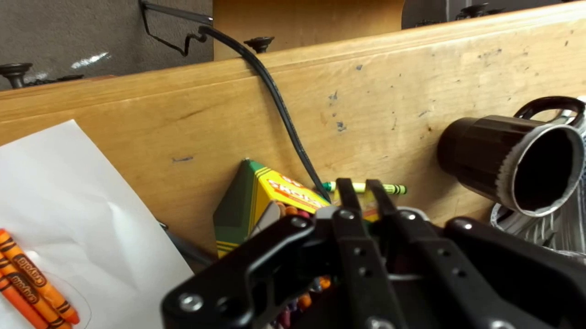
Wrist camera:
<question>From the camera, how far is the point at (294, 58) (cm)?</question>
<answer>26.1 cm</answer>
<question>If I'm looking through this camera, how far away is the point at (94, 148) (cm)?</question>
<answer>19.4 cm</answer>
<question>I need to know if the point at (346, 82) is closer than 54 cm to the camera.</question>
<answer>yes</answer>
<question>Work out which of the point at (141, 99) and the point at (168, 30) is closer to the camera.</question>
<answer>the point at (141, 99)</answer>
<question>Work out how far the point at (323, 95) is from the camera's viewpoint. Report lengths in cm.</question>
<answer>27.1 cm</answer>
